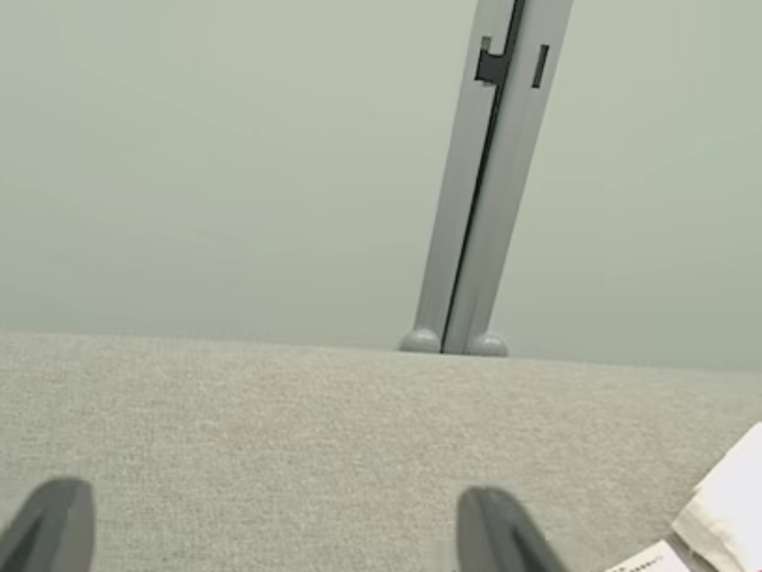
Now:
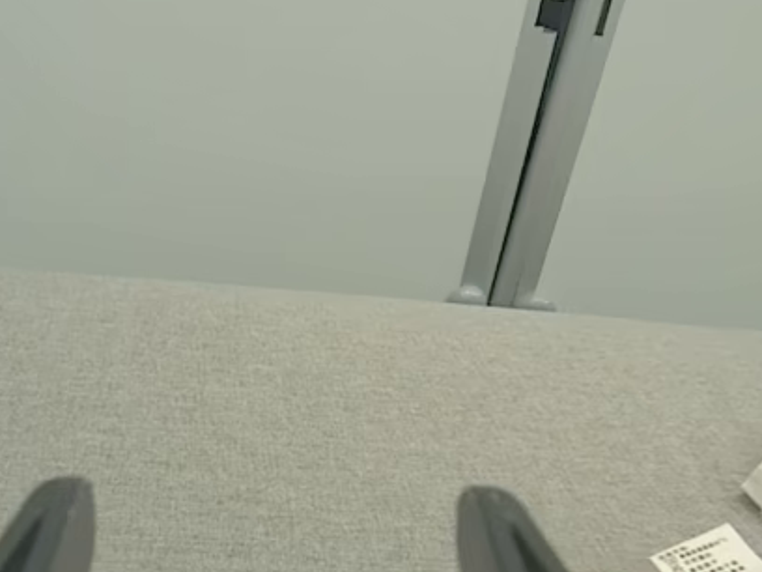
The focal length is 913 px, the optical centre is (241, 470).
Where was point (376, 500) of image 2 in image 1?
[317, 551]
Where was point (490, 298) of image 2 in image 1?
[442, 341]
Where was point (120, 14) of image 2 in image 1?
[72, 75]
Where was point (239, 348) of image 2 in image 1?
[187, 404]
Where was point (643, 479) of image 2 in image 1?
[576, 522]
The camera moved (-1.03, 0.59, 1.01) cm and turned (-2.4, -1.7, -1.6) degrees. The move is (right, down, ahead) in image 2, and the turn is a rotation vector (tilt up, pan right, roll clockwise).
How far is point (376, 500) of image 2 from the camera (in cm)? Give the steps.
Same point in image 1: (317, 551)
Lens distortion: small
Corrected for the turn = (317, 551) rotated by (2.4, 1.7, 1.6) degrees = (342, 515)
Parallax in x = 342 − 376 = -34 px
Pixels from centre = 342 − 241 = 101 px
Depth = (focal length × move right − pixels from centre × move ahead) / parallax = (913 × (-1.03) − 101 × 1.01) / (-34) = (-940.39 − 102.01) / (-34) = -1042.4 / (-34) = 30.7 cm
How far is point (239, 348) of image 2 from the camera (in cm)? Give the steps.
Same point in image 1: (187, 404)
Lens distortion: small
Corrected for the turn = (187, 404) rotated by (2.4, 1.7, 1.6) degrees = (216, 364)
Parallax in x = 216 − 239 = -23 px
Pixels from centre = 216 − 241 = -25 px
Depth = (focal length × move right − pixels from centre × move ahead) / parallax = (913 × (-1.03) − (-25) × 1.01) / (-23) = (-940.39 − (-25.25)) / (-23) = -915.14 / (-23) = 39.8 cm
